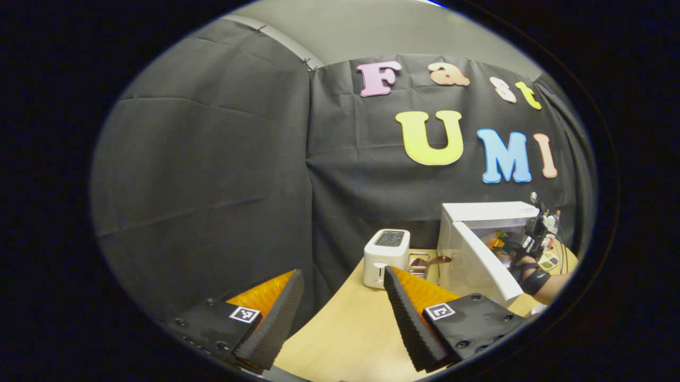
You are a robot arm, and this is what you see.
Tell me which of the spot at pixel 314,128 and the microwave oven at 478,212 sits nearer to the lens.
the microwave oven at 478,212

